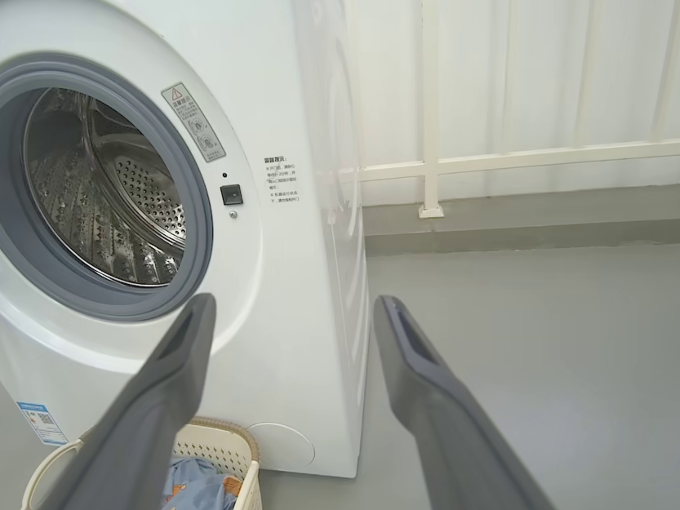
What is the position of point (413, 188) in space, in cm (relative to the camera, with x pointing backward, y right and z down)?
(-122.6, 21.2, -19.7)

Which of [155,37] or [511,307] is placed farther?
[511,307]

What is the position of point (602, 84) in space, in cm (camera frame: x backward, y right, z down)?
(-105.0, 64.1, -42.1)

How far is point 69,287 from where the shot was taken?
0.495 meters

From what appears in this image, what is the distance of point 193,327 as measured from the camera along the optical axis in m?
0.082

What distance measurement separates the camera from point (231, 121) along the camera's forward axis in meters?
0.349

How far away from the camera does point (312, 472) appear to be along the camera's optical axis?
57.9 centimetres

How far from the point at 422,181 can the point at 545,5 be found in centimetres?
50.8

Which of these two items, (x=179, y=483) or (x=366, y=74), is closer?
(x=179, y=483)

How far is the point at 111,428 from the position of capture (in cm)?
5.9

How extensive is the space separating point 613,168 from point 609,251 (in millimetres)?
275

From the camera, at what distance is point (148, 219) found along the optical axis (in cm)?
76.1

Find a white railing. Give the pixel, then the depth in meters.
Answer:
(495, 160), 1.145 meters

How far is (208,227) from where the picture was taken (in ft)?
1.401

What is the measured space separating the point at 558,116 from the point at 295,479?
106.1cm

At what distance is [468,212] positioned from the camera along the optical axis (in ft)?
4.091

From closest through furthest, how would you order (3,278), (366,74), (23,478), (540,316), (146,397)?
1. (146,397)
2. (3,278)
3. (23,478)
4. (540,316)
5. (366,74)

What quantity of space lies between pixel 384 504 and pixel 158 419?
59.9 cm
